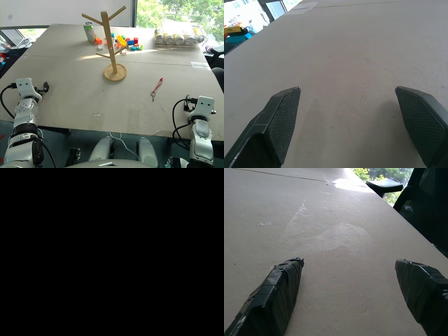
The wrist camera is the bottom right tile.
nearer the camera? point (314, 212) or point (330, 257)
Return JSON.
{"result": "point (330, 257)"}
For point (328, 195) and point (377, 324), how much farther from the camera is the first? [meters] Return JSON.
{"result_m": 0.155}
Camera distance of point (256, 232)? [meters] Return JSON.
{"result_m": 0.138}
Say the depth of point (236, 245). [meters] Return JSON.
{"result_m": 0.121}
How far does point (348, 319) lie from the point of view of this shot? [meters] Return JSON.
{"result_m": 0.096}
